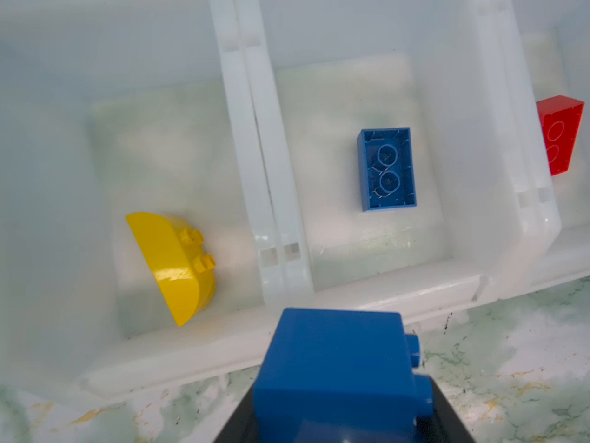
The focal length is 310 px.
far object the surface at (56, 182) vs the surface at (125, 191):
The surface at (125, 191)
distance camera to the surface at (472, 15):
13.8 cm
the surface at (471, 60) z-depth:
14.5 cm
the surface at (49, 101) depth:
18.9 cm
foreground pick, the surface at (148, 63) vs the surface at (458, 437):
The surface at (458, 437)
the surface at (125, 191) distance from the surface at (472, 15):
22.2 cm
